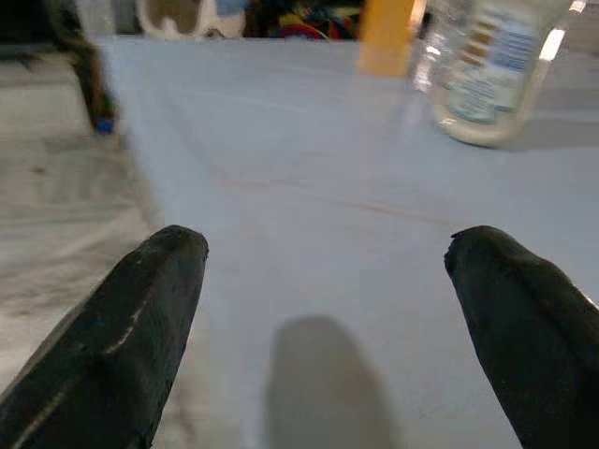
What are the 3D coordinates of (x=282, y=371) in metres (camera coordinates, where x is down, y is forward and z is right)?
(0.051, 0.130, -0.006)

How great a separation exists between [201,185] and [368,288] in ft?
0.37

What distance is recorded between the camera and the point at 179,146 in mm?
258

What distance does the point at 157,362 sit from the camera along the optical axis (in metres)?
0.07

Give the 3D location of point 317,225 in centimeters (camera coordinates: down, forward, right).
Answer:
(0.2, 20.2, 1.0)

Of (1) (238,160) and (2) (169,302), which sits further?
(1) (238,160)

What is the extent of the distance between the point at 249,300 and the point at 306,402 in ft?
0.16

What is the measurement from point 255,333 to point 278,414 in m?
0.03

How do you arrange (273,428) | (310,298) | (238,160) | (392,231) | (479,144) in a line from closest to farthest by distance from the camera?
(273,428) → (310,298) → (392,231) → (238,160) → (479,144)

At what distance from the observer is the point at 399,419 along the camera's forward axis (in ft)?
0.39

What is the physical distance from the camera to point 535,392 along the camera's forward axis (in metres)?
0.07

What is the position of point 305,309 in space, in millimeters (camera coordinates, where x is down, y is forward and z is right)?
(35, 154, 3)

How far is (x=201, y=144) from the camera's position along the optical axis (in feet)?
0.85

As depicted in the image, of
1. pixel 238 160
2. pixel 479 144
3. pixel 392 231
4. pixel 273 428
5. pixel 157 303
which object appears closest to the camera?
pixel 157 303

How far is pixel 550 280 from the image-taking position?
2.82 inches

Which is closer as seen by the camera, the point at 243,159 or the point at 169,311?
the point at 169,311

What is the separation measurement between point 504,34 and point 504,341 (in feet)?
0.90

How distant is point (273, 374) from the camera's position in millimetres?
129

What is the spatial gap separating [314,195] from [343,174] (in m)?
0.03

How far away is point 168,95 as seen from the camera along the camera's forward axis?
13.60 inches

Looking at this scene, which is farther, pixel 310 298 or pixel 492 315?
pixel 310 298

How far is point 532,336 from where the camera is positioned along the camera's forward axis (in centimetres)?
6.9

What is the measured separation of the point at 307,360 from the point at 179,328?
0.215 feet
